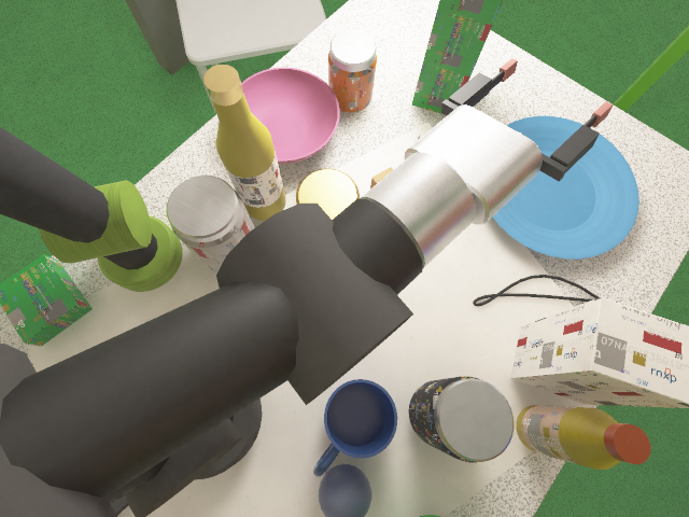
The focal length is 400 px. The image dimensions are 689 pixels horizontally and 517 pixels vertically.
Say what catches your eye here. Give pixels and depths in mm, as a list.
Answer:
- plate [574,201]: 574 mm
- box [42,301]: 482 mm
- jar [208,218]: 422 mm
- bottle [581,436]: 361 mm

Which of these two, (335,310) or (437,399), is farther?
(437,399)

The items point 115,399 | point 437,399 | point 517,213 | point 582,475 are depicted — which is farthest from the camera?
point 582,475

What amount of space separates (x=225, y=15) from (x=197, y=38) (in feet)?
0.390

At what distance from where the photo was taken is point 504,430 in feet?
1.160

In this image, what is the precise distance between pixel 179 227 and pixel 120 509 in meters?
0.311

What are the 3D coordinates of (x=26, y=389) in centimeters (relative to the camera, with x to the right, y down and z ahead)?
(-14.6, 6.0, 18.4)

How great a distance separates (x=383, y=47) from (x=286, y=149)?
9.80 inches

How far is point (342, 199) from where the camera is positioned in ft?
1.739

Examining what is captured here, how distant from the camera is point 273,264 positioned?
0.789 ft

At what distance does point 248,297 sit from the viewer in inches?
9.14

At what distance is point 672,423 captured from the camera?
4.347 ft

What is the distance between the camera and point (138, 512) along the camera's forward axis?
0.293m

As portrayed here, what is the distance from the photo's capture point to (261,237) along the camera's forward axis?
9.68 inches

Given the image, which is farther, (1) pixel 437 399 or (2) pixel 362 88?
(2) pixel 362 88

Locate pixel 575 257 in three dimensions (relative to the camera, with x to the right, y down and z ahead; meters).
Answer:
(0.302, -0.001, 0.526)

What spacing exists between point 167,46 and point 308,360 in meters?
1.793

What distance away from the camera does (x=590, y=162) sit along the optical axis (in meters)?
0.591
